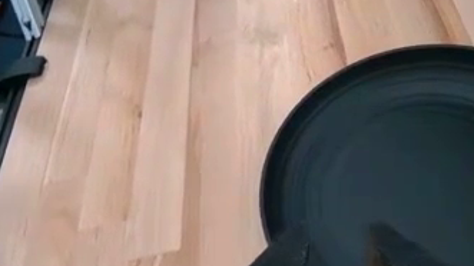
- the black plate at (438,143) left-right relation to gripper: Right.
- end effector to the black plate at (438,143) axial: 19cm.
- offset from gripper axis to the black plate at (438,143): 8cm right and 4cm down.
